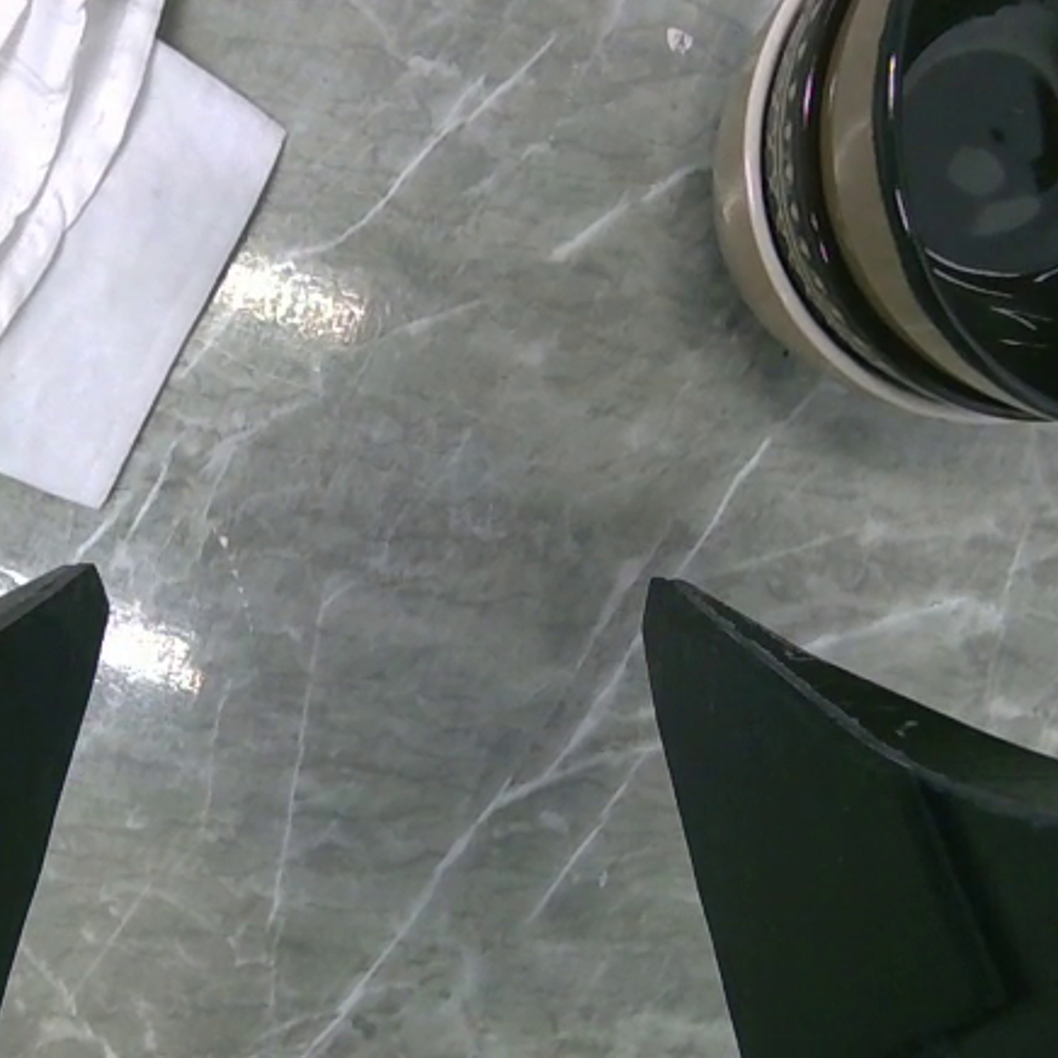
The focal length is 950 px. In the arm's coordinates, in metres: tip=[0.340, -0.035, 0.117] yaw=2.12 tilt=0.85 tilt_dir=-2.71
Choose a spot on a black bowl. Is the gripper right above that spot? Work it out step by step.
Black bowl: pixel (1034, 40)
Going straight down, the gripper lands at: (338, 530)
Offset right in the picture ≈ 0.133 m
Offset up in the picture ≈ 0.106 m
Picture right, in the arm's axes = (cos(yaw), sin(yaw)) = (cos(2.12), sin(2.12)) = (-0.522, 0.853)
Picture up, in the arm's axes = (-sin(yaw), cos(yaw)) = (-0.853, -0.522)
Move = offset right × picture right + offset up × picture up = 0.133 × (-0.522, 0.853) + 0.106 × (-0.853, -0.522) = (-0.160, 0.058) m
Goal = tip + move = (0.340, -0.035) + (-0.160, 0.058) = (0.180, 0.023) m
Distance to move = √((-0.160)² + 0.058²) = 0.170 m
Lined up (within 0.02 m)? 0.170 ≥ 0.02, so no
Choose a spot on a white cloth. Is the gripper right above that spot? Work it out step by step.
White cloth: pixel (69, 384)
Going straight down, the gripper lands at: (338, 530)
Offset right in the picture ≈ -0.066 m
Offset up in the picture ≈ 0.037 m
Picture right, in the arm's axes = (cos(yaw), sin(yaw)) = (cos(2.12), sin(2.12)) = (-0.522, 0.853)
Picture up, in the arm's axes = (-sin(yaw), cos(yaw)) = (-0.853, -0.522)
Move = offset right × picture right + offset up × picture up = -0.066 × (-0.522, 0.853) + 0.037 × (-0.853, -0.522) = (0.003, -0.076) m
Goal = tip + move = (0.340, -0.035) + (0.003, -0.076) = (0.343, -0.111) m
Distance to move = √(0.003² + (-0.076)²) = 0.076 m
Lined up (within 0.02 m)? 0.076 ≥ 0.02, so no
